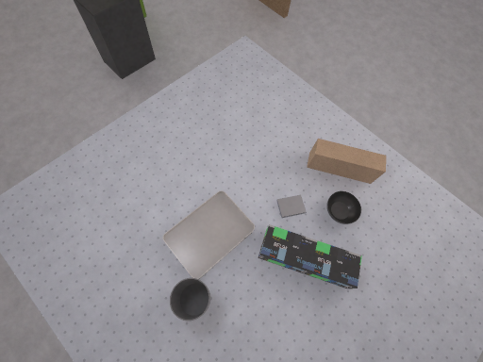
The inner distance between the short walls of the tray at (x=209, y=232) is 211mm.
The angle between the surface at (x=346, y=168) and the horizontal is 90°.
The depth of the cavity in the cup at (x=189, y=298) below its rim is 119mm.
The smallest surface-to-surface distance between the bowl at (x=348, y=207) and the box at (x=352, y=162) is 65mm.
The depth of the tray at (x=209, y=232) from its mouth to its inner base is 16mm.
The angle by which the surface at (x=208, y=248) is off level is 0°.
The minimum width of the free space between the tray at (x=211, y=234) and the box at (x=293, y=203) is 85mm.
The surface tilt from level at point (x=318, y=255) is 0°.
